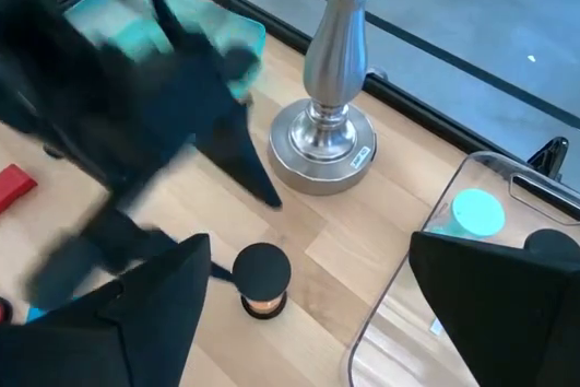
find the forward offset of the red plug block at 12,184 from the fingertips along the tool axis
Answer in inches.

11.2 in

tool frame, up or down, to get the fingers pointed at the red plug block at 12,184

Down

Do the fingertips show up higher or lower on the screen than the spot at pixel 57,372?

Higher

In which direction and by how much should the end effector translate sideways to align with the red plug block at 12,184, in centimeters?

Left 32.0 cm

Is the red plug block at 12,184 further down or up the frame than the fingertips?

Up

